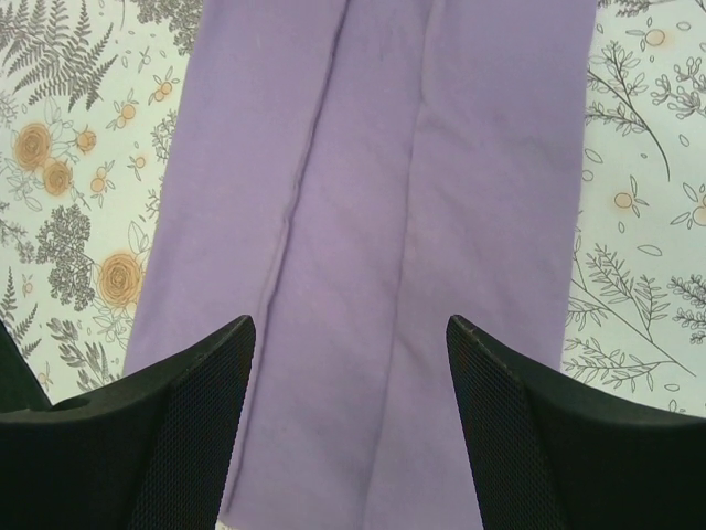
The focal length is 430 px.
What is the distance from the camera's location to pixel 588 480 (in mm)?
60

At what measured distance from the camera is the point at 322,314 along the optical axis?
26.7cm

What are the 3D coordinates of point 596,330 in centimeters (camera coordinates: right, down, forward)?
(12.9, 3.2, 22.8)

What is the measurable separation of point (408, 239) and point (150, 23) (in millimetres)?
264

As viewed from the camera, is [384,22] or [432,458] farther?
[384,22]

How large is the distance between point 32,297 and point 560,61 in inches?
16.13

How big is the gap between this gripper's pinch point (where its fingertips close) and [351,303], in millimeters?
112

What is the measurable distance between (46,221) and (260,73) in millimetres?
211

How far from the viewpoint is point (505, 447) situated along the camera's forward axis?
9.3 cm

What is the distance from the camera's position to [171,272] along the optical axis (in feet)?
0.992

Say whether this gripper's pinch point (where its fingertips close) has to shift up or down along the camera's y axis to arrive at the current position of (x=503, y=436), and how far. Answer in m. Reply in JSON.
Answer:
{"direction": "down", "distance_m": 0.017}

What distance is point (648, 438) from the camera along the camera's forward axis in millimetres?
48

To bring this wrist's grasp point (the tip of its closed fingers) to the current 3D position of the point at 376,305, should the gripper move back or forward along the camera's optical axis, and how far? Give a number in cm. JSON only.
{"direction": "forward", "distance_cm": 10.7}

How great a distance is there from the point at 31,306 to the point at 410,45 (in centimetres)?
34.4

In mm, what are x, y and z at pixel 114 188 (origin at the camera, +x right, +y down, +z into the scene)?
(-181, -62, 326)

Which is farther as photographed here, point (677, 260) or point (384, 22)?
point (384, 22)

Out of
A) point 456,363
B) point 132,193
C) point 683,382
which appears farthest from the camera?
point 132,193

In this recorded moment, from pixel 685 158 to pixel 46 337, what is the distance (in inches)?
17.32

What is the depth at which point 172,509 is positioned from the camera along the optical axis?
3.31 inches

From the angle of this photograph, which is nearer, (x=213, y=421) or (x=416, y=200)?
(x=213, y=421)

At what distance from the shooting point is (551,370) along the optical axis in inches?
3.80

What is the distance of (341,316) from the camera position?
0.863 feet

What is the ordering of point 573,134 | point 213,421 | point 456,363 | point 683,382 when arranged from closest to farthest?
point 213,421
point 456,363
point 683,382
point 573,134

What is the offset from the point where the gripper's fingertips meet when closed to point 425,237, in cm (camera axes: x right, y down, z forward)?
(4.3, -3.8, 10.1)

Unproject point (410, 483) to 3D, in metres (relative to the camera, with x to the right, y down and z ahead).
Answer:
(0.033, 0.123, 0.248)

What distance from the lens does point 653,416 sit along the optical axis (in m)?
0.067

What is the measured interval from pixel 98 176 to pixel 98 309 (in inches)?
4.04
